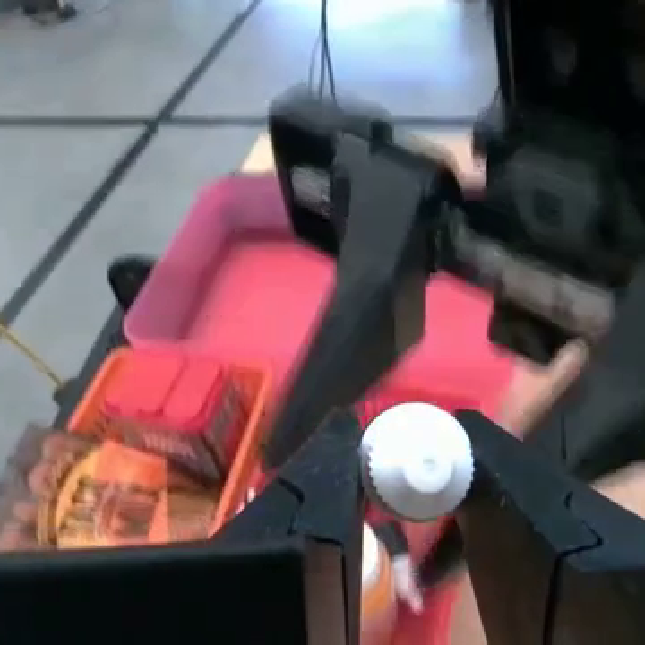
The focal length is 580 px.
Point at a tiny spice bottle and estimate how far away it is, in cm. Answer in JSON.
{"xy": [416, 461], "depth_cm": 8.1}
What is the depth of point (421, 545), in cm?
32.0
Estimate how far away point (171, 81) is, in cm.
273.1
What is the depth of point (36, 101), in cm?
274.7
